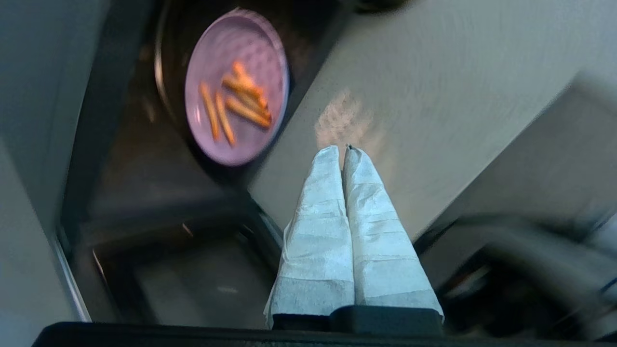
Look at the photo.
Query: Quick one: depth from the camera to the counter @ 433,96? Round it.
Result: Around 35 centimeters
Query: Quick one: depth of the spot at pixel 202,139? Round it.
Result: Around 46 centimeters
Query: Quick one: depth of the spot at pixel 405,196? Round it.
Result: Around 38 centimeters
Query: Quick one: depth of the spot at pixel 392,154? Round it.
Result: Around 39 centimeters
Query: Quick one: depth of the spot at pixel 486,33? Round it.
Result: Around 32 centimeters
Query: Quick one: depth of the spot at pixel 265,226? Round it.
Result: Around 50 centimeters
